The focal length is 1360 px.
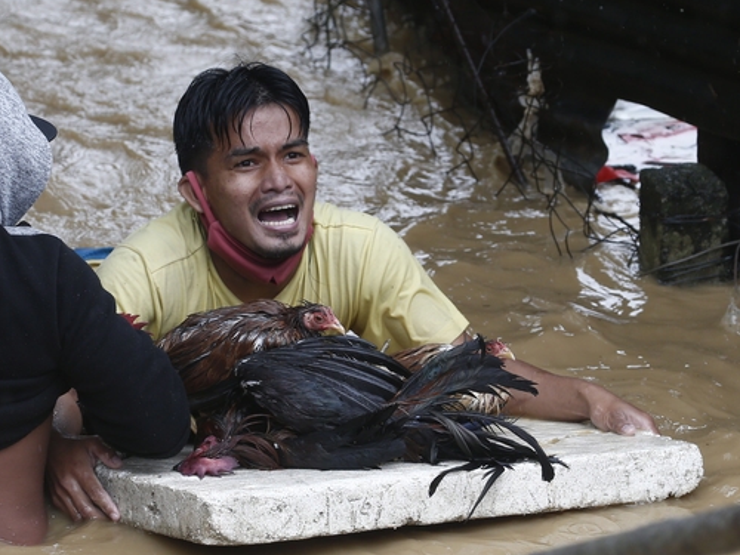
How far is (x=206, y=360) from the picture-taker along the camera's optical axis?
352 cm

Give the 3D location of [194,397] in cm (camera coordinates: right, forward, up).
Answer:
(-46, 355, -32)

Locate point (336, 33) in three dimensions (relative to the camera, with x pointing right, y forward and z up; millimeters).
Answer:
(-196, 7965, 1427)

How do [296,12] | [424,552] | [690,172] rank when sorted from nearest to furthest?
[424,552]
[690,172]
[296,12]

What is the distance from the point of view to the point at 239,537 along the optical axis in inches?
122

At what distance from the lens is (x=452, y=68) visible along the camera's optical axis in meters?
7.56

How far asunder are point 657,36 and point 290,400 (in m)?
3.11

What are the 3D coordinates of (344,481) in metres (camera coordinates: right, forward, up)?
(-0.06, 3.24, -0.49)

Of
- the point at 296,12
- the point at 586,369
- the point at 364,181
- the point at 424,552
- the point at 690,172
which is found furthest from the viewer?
the point at 296,12

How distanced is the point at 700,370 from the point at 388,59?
11.6ft

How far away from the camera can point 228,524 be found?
308 cm

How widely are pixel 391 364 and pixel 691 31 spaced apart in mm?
2743

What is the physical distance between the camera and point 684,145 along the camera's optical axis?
7.36 metres

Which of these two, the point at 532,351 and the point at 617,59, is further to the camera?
the point at 617,59

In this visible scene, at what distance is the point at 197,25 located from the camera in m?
7.92

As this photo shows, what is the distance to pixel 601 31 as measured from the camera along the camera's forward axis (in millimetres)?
6207

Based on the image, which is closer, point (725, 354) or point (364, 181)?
point (725, 354)

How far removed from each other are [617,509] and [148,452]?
125 cm

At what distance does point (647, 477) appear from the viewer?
362cm

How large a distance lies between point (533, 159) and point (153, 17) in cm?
264

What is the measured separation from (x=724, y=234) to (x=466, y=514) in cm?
275

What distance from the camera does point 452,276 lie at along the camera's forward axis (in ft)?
18.2

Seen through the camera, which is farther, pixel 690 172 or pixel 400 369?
pixel 690 172
